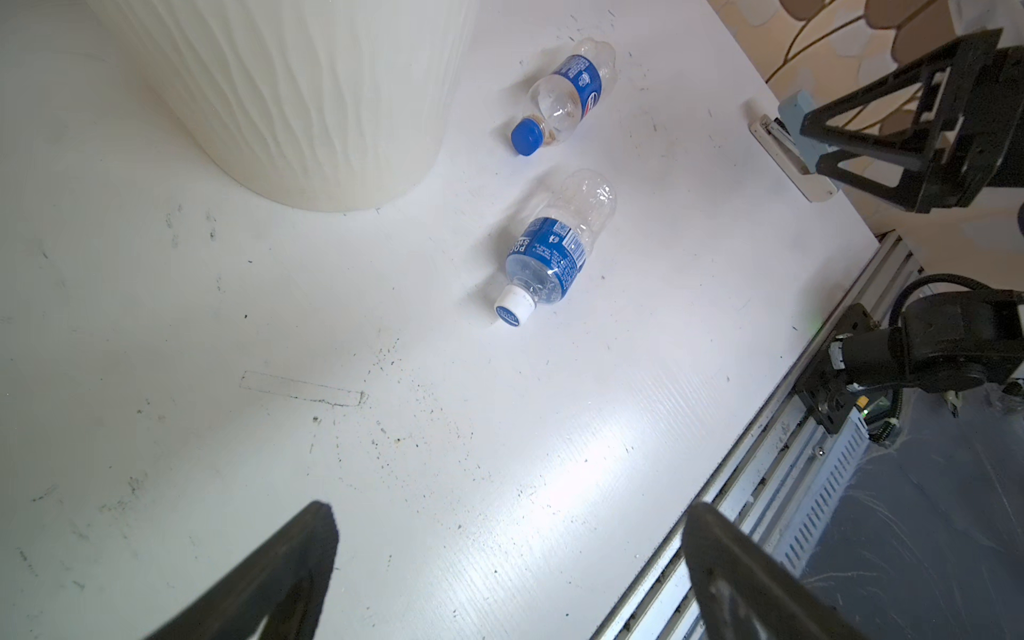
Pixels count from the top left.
1. Quick check: width of the bottle @ (549, 254) (mm)? A rough figure will do. Leave out the unit.
59
2. how long is the thing, the bottle @ (549, 254)
In mm, please. A rough figure will do. Leave out the unit.
161
3. Quick one: depth of the bottle @ (549, 254) (mm)? A rough figure will do. Leave out the unit.
301
